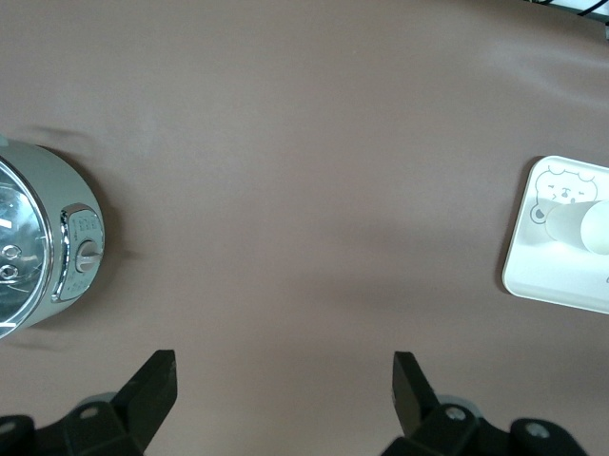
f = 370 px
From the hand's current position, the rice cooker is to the left.
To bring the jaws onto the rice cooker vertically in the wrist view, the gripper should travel 5.0 centimetres up.
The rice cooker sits 40.5 centimetres from the camera.
